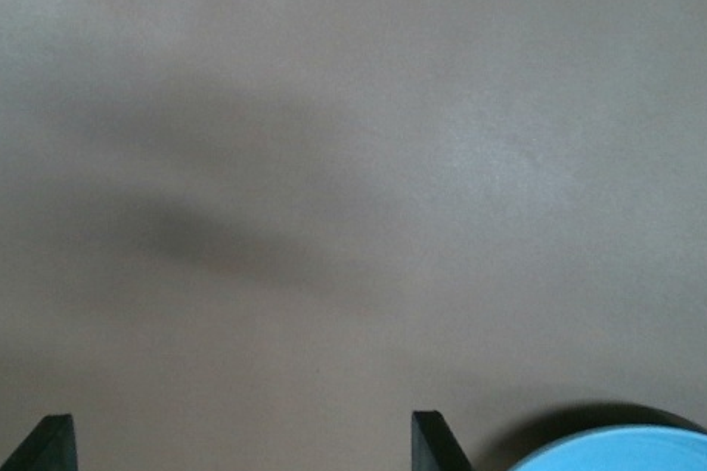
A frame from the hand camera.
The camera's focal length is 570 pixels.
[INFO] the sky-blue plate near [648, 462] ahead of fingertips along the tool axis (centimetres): 13.8
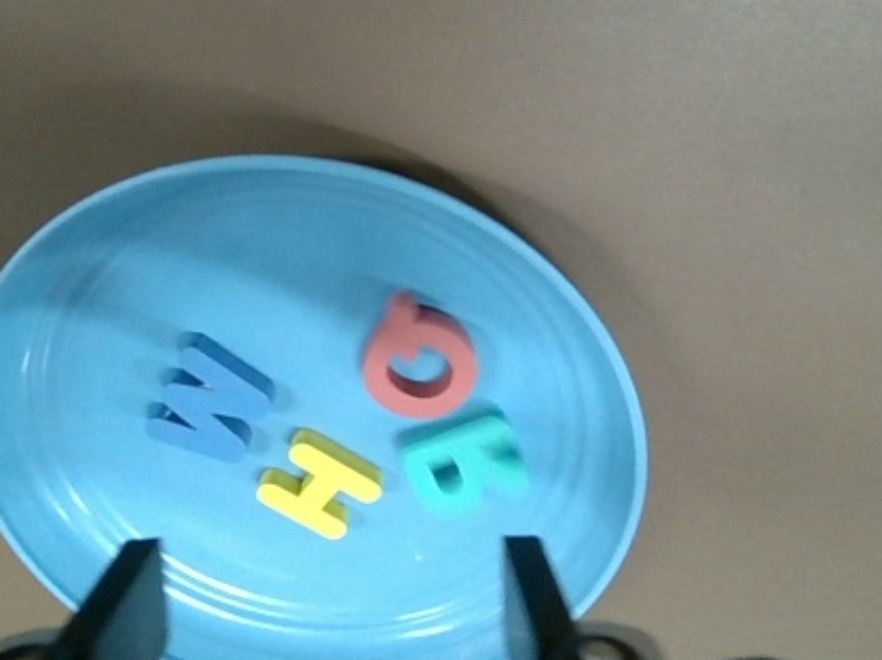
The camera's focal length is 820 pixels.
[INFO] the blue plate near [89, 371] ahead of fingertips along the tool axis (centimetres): 8.8
